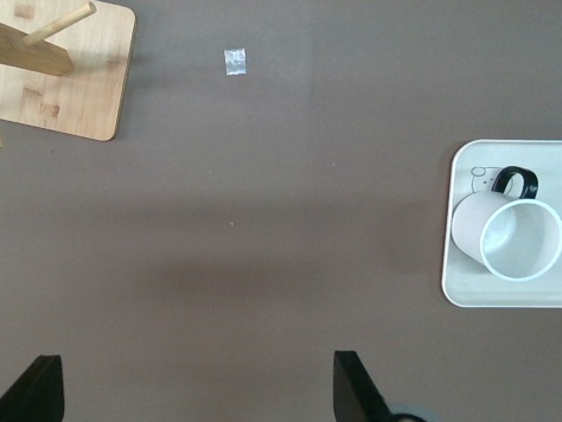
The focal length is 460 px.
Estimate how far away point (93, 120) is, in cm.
55.6
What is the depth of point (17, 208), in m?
0.58
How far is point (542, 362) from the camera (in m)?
0.62
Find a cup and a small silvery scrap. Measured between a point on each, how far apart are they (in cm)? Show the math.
Cup: pixel (512, 235), depth ≈ 58.9 cm
Small silvery scrap: pixel (232, 55), depth ≈ 55.3 cm
Difference across the image ≈ 42.4 cm
Depth difference = 58.9 − 55.3 = 3.6 cm
Distance = √(difference across the image² + depth difference²) = √(42.4² + 3.6²) = 42.6 cm
